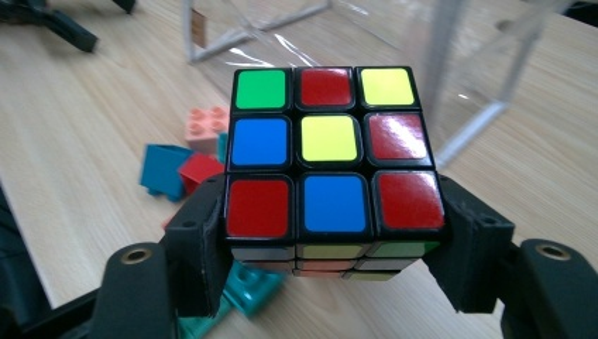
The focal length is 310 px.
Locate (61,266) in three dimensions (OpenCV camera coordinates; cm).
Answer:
(-14.4, 5.8, 18.6)

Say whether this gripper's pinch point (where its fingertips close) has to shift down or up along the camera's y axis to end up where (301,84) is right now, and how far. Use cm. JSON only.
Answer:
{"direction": "up", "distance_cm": 3.4}

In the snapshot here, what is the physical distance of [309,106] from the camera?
3.52 inches

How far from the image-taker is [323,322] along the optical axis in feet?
0.563

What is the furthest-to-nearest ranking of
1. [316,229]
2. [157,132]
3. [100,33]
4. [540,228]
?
[100,33] → [157,132] → [540,228] → [316,229]

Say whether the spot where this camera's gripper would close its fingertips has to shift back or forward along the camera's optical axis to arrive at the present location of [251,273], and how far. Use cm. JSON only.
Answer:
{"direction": "forward", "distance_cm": 6.3}

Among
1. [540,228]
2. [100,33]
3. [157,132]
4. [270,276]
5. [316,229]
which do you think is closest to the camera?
[316,229]

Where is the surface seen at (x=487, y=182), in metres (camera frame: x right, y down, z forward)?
(0.144, 0.009, 0.232)

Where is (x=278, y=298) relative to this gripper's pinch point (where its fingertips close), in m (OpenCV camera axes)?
(-0.020, 0.066, 0.066)

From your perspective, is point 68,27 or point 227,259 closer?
point 227,259

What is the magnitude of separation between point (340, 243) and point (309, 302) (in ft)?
0.393

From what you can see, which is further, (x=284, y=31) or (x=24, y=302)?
(x=284, y=31)

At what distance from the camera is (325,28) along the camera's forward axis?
1.167 feet

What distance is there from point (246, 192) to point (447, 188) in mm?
55

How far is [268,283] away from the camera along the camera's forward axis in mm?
173

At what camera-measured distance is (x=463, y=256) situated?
0.229 ft

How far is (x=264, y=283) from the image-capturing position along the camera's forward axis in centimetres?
17.2

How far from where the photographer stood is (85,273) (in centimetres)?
18.3

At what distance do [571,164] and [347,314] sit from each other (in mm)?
223

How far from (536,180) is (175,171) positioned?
0.877 feet

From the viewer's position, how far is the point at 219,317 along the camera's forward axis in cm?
17.0

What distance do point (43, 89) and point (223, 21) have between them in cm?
19.6

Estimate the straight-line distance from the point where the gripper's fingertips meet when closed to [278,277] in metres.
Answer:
0.089

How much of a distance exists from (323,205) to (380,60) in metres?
0.289

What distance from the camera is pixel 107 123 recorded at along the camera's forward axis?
25.7 centimetres

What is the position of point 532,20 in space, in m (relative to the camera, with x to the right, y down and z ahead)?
(0.166, -0.106, 0.215)

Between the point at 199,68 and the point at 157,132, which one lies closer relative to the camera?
the point at 157,132
